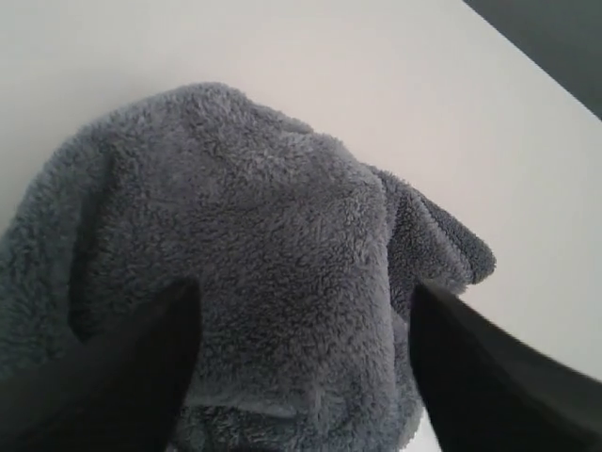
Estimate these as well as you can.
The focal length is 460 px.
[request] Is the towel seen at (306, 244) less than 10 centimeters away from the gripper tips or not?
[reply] Yes.
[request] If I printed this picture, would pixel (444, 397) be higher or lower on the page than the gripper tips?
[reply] Lower.
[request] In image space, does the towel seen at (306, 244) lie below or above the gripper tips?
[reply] Above.
